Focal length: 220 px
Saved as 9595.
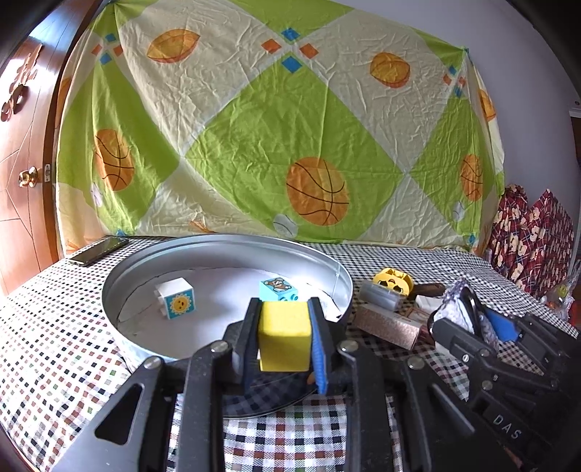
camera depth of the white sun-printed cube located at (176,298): 22.3cm
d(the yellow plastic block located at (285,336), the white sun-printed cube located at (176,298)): 17.5cm
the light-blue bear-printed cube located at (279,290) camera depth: 25.3cm
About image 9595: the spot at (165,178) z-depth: 45.4cm
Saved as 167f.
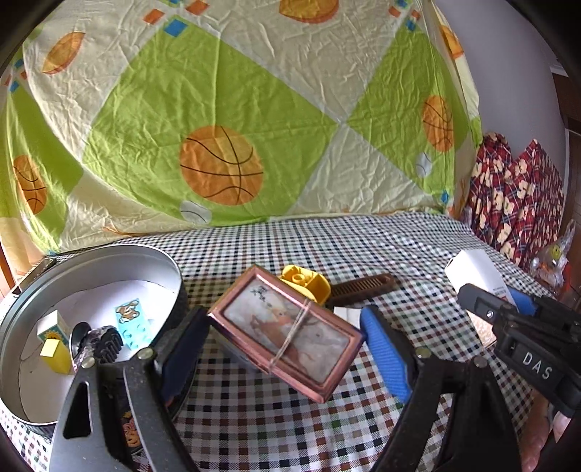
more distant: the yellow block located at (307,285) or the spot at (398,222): the spot at (398,222)
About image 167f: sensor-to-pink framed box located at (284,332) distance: 10.1cm
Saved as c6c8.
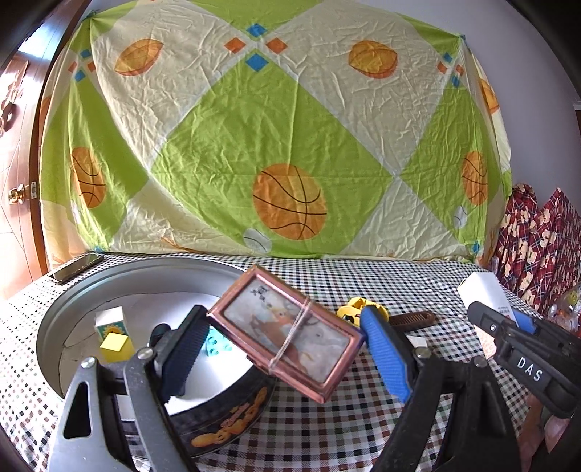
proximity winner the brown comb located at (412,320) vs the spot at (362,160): the brown comb located at (412,320)
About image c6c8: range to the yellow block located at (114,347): 15.3cm
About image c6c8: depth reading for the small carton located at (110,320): 18.6cm
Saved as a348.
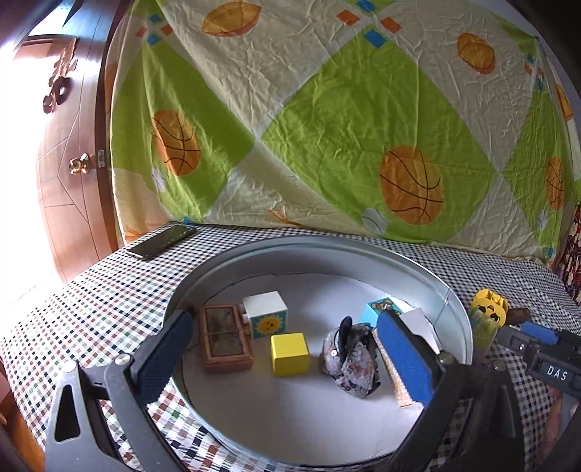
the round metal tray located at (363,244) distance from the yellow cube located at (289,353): 17.7cm
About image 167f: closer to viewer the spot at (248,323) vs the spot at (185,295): the spot at (248,323)
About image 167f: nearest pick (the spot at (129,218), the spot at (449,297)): the spot at (449,297)
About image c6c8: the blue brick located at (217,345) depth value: 20.6cm
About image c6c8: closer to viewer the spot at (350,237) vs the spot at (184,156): the spot at (184,156)
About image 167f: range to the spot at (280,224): 46.7cm
